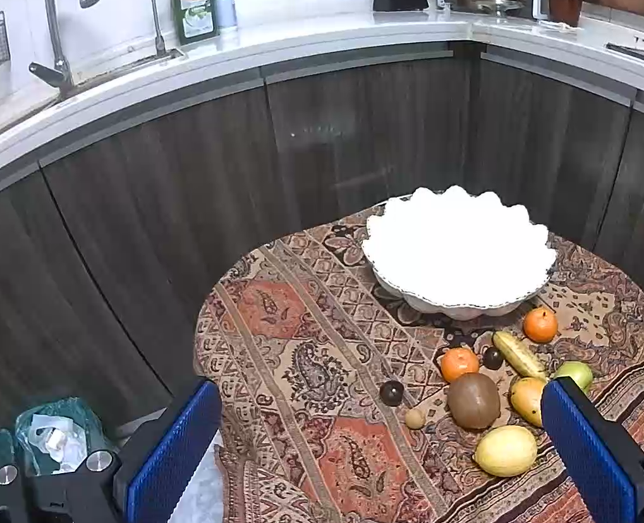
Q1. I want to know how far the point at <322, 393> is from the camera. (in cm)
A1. About 43.8 centimeters.

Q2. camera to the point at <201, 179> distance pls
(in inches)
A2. Depth: 25.3 inches.

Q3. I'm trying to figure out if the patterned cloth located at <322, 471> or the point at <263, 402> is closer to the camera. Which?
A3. Going with the patterned cloth located at <322, 471>.

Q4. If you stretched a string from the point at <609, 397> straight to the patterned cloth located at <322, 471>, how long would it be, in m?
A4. It's about 0.356 meters.

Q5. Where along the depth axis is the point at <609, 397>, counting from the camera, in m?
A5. 0.359 meters from the camera.

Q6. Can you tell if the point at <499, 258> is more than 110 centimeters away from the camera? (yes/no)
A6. No.

